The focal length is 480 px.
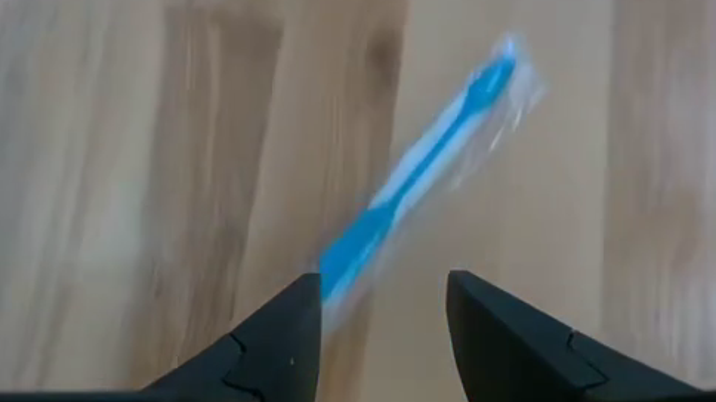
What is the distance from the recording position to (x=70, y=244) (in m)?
0.142

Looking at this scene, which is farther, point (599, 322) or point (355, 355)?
point (599, 322)

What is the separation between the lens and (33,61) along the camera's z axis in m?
0.148

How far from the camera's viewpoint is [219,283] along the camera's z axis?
0.150 metres

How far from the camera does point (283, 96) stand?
0.164 meters

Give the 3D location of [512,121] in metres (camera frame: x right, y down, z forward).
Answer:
(0.059, -0.030, 0.183)

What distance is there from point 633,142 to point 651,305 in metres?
0.064

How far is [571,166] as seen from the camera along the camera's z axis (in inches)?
7.34

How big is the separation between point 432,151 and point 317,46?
5.5cm

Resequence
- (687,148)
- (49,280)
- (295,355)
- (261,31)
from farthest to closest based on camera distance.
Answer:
(687,148), (261,31), (49,280), (295,355)

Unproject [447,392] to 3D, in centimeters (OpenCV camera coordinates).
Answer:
(3.0, 6.4, 16.1)

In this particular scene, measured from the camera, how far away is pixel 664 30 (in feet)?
0.683

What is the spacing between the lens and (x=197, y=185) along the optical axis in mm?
153

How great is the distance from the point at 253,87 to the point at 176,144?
32 mm

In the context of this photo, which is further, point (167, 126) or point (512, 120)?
point (512, 120)

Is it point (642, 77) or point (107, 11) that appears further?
point (642, 77)

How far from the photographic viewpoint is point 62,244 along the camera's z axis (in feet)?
0.464

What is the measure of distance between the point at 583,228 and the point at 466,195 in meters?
0.049

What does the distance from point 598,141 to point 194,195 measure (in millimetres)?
154

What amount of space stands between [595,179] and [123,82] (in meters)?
0.175

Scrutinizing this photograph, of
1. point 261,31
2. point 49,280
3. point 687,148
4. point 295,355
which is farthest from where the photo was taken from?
point 687,148

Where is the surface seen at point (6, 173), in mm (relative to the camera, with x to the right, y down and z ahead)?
(-106, -8, 141)

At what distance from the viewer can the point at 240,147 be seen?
0.158 metres
